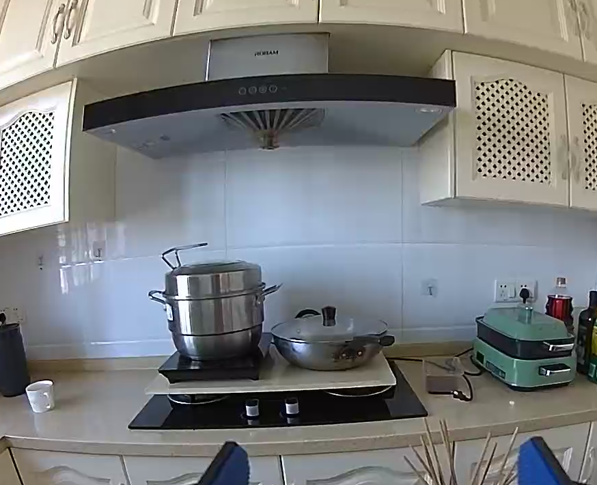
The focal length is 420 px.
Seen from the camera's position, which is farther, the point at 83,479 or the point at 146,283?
the point at 146,283

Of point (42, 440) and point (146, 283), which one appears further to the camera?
point (146, 283)

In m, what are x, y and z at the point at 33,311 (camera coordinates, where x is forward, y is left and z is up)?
(1.473, 1.106, -0.205)

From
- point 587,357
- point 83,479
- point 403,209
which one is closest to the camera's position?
point 83,479

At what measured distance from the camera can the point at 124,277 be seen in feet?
4.751

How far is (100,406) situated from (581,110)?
5.561 feet

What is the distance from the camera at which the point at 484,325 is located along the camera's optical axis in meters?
1.169

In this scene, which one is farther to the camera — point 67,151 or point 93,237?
point 93,237

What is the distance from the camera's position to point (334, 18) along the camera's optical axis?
3.128 feet

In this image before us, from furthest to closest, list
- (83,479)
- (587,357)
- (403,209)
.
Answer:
(403,209)
(587,357)
(83,479)

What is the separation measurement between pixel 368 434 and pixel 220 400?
443 millimetres

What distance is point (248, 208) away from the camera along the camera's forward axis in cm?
141.8

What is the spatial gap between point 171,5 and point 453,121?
32.65 inches

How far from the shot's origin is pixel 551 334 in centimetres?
95.8

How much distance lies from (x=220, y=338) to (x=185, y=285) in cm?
16.4

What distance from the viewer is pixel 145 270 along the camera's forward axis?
1.443m

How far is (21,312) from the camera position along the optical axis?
4.844 ft

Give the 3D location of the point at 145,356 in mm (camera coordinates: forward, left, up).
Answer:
(1451, 579, -388)

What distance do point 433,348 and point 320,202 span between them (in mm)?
638

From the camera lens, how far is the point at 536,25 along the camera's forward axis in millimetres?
928

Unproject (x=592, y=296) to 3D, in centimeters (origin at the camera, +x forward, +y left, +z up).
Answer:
(106.6, -90.3, -13.1)

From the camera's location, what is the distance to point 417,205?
1389 mm

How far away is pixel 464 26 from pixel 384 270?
0.829 metres
